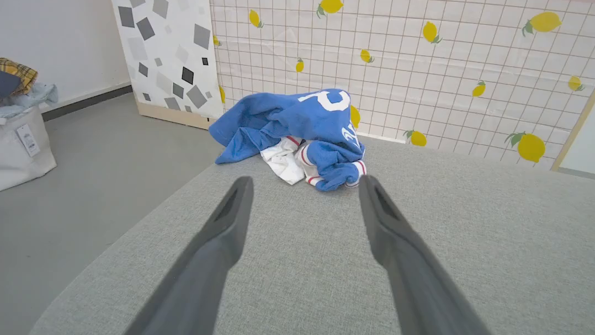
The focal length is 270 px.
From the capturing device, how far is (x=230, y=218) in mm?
83

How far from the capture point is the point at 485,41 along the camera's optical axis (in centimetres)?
72.9

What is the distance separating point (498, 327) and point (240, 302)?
0.671 feet

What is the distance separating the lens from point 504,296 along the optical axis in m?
0.221

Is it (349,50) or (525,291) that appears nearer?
(525,291)

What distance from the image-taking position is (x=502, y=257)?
253mm

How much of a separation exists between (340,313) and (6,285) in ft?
2.859

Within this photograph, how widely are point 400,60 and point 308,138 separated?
25.01 inches

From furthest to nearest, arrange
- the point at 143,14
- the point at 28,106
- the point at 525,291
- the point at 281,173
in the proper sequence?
the point at 143,14 → the point at 28,106 → the point at 281,173 → the point at 525,291

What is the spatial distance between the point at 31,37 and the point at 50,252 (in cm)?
110.0

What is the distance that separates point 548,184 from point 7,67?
4.637ft

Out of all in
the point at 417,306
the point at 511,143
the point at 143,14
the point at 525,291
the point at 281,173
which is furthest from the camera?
the point at 143,14

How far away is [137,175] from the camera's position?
1000 millimetres

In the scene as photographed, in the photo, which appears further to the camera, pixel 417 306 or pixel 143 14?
pixel 143 14

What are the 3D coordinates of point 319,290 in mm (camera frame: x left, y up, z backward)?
(-20, -106, -231)

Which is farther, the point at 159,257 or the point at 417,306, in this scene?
the point at 159,257

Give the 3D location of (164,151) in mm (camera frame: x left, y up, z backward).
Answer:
(577, 72, -1155)

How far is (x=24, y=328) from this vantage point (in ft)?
1.753

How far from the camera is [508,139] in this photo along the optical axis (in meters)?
0.827

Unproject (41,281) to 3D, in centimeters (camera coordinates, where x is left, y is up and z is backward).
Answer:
(63.7, -28.4, -63.3)

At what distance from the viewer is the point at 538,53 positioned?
2.288 feet

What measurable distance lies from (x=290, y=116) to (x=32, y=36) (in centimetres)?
155.5

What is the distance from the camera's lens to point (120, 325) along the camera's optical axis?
8.30 inches
